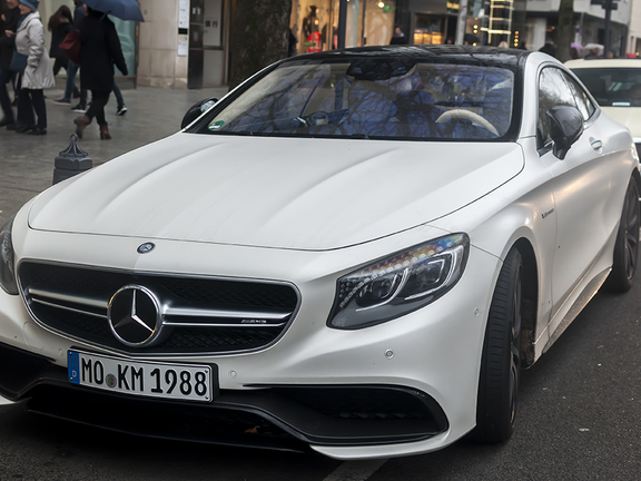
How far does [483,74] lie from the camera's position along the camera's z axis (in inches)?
176

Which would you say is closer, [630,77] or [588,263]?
[588,263]

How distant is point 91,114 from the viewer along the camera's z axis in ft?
38.1

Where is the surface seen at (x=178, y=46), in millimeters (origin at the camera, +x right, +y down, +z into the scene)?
(-3650, -4995, 23759)

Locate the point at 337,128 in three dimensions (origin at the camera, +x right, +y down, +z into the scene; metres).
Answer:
(0.08, -0.52, 4.30)

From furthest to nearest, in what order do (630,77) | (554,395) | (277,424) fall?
(630,77)
(554,395)
(277,424)

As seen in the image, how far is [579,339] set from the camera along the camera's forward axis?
4972 millimetres

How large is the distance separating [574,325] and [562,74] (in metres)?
1.43

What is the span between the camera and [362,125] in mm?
4284

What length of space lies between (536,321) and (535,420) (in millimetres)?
399

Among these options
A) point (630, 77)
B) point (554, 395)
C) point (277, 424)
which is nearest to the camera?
point (277, 424)

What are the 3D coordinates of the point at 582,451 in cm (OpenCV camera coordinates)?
(97, 78, 344)

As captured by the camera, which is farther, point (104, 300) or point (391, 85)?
point (391, 85)

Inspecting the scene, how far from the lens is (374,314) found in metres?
2.86

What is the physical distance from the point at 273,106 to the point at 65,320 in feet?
6.24

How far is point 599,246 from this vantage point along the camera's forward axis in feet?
16.2

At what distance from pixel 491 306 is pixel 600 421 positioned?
37.9 inches

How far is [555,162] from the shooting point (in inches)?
161

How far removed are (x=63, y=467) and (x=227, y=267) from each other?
3.19 ft

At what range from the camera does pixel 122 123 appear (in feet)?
47.4

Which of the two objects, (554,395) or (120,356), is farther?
(554,395)

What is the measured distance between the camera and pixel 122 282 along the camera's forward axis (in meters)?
3.00

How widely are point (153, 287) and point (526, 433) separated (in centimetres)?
160
